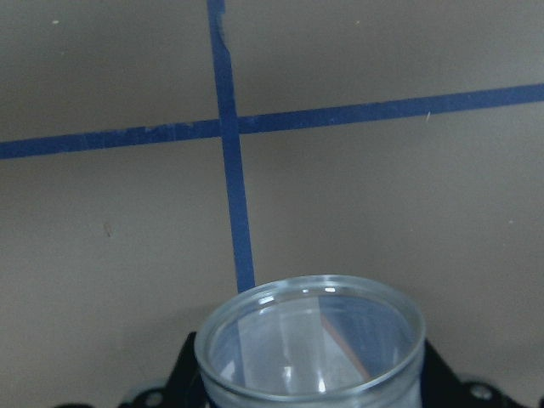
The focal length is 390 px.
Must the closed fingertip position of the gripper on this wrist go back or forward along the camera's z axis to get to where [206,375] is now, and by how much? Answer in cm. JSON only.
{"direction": "back", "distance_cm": 2.3}

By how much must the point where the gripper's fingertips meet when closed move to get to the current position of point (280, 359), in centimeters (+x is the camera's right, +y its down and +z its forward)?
(-0.9, 1.0, 1.4)

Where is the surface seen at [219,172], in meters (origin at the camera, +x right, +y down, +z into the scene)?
(-0.029, -0.018, 0.217)

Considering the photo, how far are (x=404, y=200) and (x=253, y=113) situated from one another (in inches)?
3.74

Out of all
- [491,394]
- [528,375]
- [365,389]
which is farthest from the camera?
[528,375]

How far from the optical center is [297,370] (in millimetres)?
169

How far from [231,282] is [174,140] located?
84 mm

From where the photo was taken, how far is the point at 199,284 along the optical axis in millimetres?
216

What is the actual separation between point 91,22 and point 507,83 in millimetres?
232

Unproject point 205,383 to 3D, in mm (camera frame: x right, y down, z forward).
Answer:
(-24, 63, 139)

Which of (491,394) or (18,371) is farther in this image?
(18,371)

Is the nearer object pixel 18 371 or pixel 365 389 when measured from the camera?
pixel 365 389

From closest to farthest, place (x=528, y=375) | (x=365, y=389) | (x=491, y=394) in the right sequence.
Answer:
1. (x=491, y=394)
2. (x=365, y=389)
3. (x=528, y=375)

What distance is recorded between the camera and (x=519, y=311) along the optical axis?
214 mm

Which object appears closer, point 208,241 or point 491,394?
point 491,394

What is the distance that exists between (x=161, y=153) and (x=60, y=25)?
0.301 feet

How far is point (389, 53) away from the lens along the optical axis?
217 mm

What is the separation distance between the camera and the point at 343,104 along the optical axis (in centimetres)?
21.7

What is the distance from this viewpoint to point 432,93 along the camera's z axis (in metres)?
0.216

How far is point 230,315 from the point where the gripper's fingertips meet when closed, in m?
0.041

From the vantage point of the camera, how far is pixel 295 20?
0.714 feet

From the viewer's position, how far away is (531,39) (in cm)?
21.6

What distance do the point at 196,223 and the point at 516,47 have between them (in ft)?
0.659

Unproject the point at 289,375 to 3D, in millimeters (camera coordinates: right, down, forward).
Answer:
(7, 72, 167)

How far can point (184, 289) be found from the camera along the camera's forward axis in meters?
0.216

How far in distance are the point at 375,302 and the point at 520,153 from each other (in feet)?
0.374

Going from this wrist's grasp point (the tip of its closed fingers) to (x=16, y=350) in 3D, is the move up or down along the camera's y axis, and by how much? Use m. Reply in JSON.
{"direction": "down", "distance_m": 0.022}
